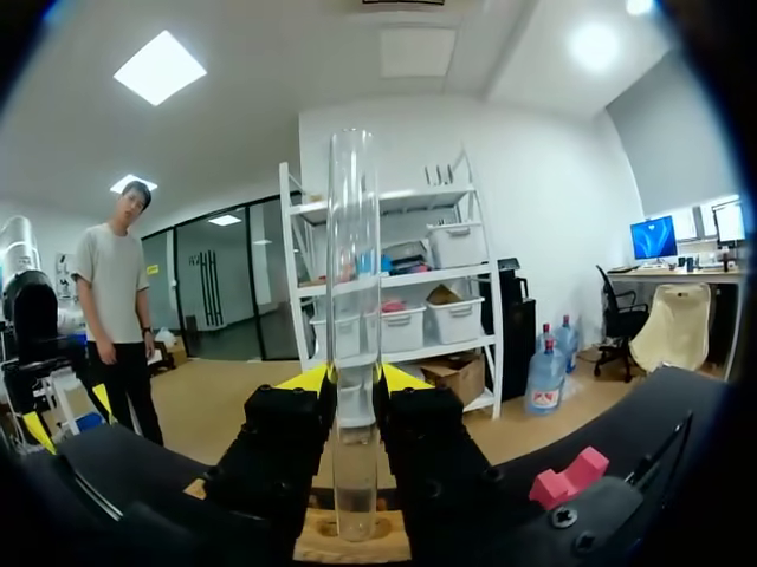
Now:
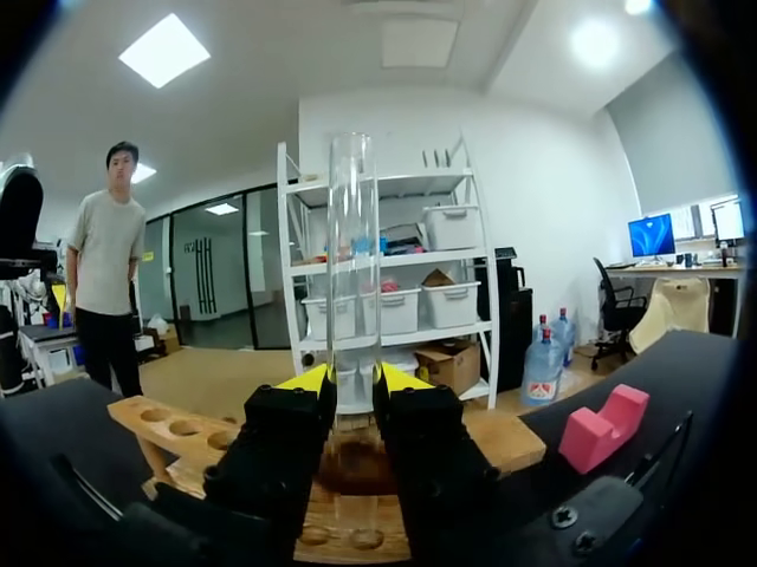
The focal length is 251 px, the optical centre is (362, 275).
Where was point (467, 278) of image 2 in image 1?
[471, 291]
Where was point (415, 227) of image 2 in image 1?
[419, 244]
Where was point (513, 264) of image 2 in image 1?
[517, 274]
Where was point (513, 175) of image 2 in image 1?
[516, 184]
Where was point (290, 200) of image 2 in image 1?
[294, 220]
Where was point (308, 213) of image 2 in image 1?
[312, 230]
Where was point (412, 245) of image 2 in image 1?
[416, 261]
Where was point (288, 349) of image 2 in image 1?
[296, 359]
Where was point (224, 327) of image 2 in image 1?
[231, 338]
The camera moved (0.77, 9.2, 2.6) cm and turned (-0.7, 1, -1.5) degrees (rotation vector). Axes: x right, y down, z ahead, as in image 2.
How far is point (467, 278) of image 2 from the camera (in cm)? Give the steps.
Match in image 1: (471, 291)
Lens distortion: too large to triangulate
Depth by eye ≈ 172.1 cm
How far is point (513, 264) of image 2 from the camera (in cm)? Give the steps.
Match in image 1: (517, 274)
Lens distortion: too large to triangulate
Depth by eye ≈ 172.0 cm
